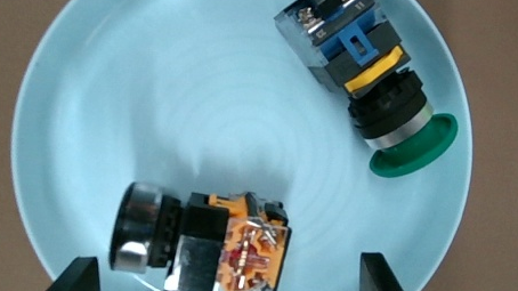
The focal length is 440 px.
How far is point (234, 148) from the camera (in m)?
0.194
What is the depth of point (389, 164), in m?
0.176
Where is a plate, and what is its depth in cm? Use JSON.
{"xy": [163, 80], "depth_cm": 18.9}
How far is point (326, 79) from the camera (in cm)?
17.0
